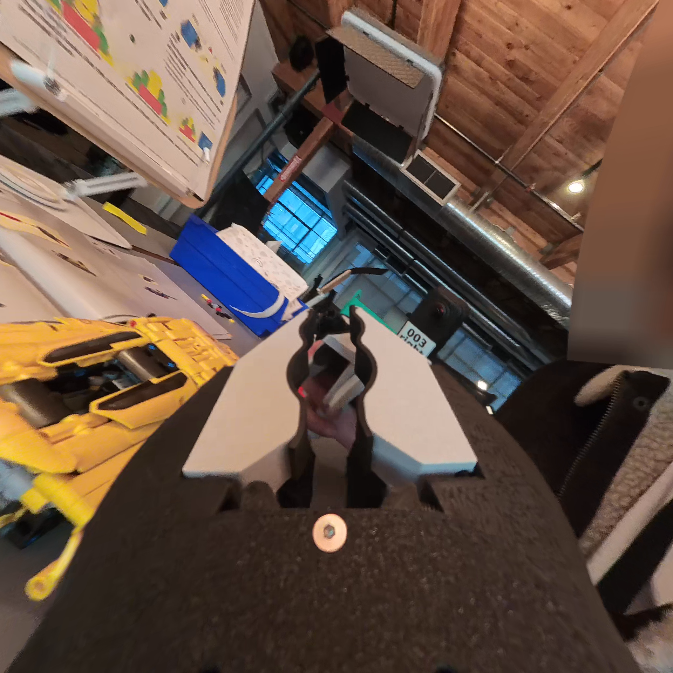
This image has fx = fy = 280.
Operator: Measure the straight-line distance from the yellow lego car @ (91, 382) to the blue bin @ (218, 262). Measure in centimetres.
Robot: Roughly 47.9 centimetres in a straight line.
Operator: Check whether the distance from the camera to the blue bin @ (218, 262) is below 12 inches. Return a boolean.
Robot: False
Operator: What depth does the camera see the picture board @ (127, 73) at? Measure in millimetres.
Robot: It's about 327 millimetres away.
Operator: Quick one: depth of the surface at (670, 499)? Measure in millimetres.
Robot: It's about 193 millimetres away.
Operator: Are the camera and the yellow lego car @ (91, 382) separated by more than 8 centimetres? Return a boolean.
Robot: True
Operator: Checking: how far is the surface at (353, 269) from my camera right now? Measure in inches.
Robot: It's roughly 67.4 inches from the lens.
